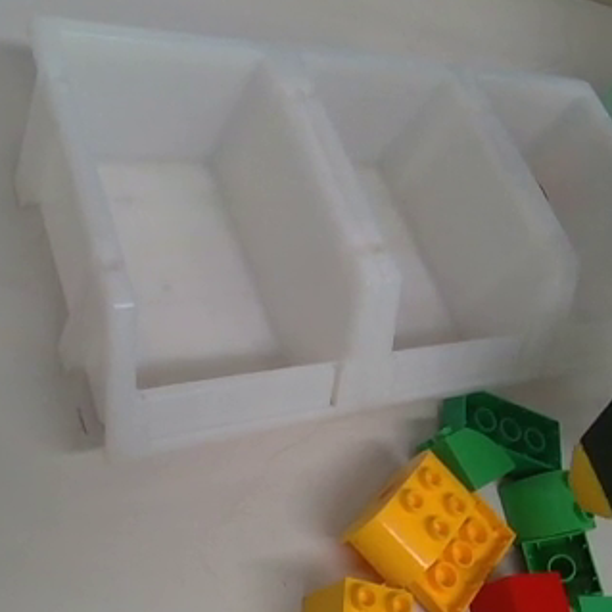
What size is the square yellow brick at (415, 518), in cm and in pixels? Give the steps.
Actual span ≈ 5.5 cm
Edges: (371, 565), (454, 478)
Apparent span = sqrt((454 - 371)^2 + (565 - 478)^2) = 120 px
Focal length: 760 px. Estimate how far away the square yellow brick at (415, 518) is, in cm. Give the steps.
Depth = focal length * actual span / apparent span = 760 * 5.5 / 120 = 34.8 cm
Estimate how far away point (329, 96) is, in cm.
40.4
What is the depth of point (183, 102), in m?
0.370
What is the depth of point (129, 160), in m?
0.390
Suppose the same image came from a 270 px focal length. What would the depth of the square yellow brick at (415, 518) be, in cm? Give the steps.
Depth = focal length * actual span / apparent span = 270 * 5.5 / 120 = 12.4 cm
